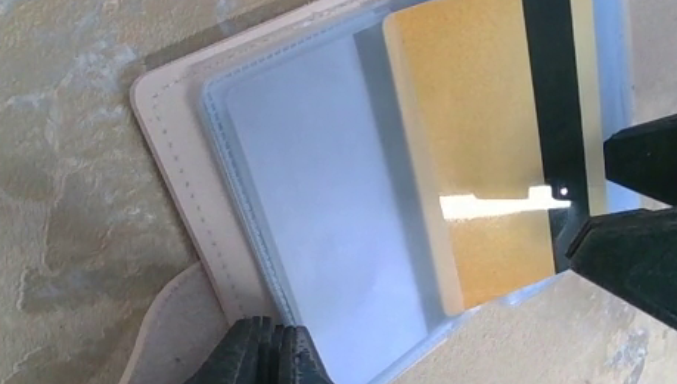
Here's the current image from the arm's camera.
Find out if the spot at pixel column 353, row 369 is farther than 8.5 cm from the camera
yes
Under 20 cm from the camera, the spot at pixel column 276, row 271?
yes
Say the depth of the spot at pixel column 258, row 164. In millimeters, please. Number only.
146
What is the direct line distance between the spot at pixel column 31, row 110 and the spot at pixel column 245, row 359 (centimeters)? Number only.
6.1
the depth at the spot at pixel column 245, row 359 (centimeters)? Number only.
11.1
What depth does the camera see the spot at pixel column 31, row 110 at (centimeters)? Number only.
11.6
